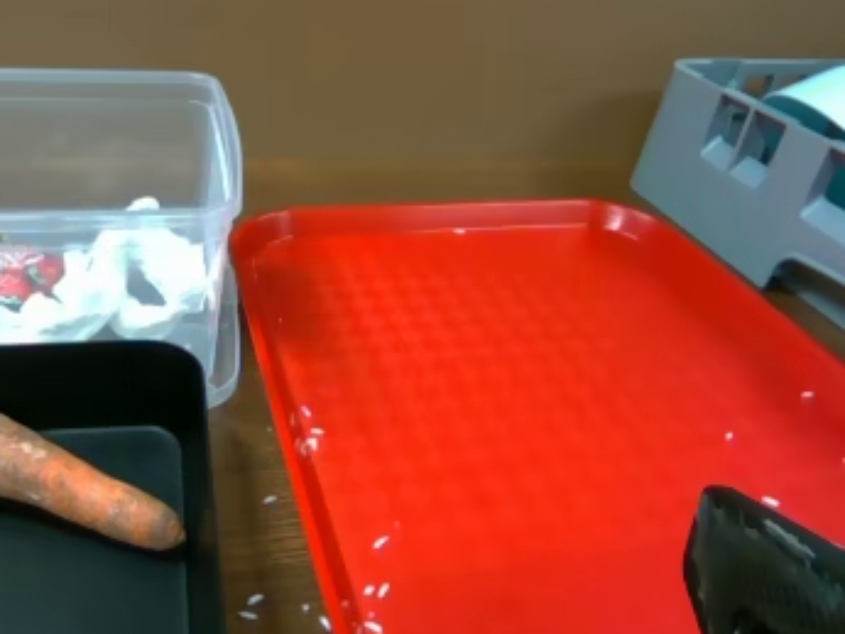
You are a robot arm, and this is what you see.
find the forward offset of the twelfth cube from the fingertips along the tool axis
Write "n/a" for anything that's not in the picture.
n/a
Is there a black tray in view? Answer yes or no.
Yes.
